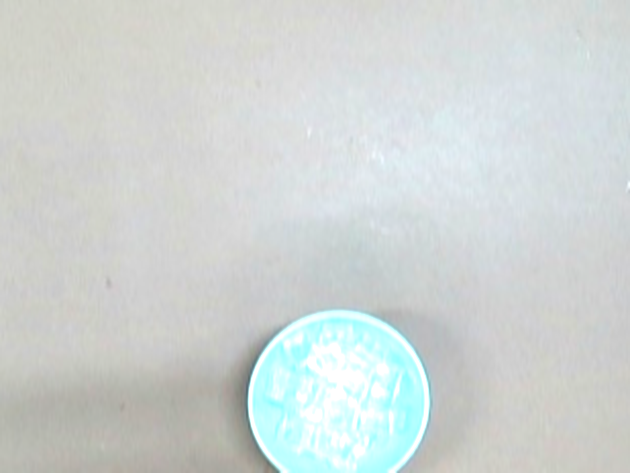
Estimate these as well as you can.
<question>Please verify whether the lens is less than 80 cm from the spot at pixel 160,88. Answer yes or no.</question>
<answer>Yes</answer>
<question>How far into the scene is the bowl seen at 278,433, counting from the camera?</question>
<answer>58.5 cm</answer>
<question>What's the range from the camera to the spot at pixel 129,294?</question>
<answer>62.9 cm</answer>
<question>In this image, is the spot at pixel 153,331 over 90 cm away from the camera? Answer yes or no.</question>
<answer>No</answer>
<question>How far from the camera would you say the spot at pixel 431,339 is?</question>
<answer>62.9 cm</answer>
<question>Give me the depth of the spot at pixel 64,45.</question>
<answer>62.9 cm</answer>
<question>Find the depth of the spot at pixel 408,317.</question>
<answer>62.9 cm</answer>
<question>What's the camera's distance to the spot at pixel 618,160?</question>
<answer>63.0 cm</answer>
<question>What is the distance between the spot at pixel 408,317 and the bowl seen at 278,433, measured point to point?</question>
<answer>14.0 cm</answer>
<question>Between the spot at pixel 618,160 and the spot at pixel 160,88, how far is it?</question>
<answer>36.5 cm</answer>
